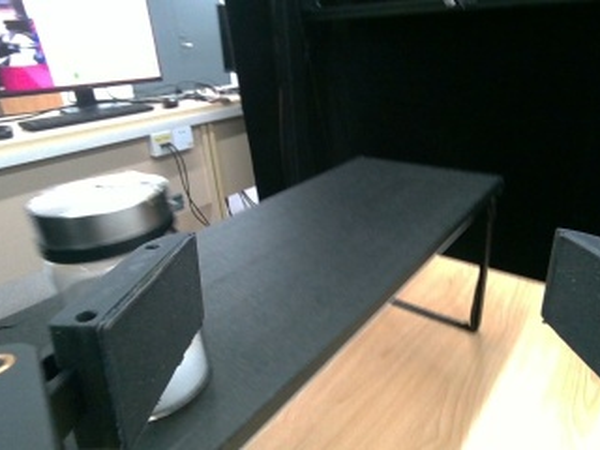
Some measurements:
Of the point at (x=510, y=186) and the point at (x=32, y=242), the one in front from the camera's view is the point at (x=510, y=186).
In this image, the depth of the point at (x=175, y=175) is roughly 5.5 feet.
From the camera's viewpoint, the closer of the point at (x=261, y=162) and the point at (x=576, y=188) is the point at (x=576, y=188).
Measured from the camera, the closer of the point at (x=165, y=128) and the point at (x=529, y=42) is the point at (x=529, y=42).
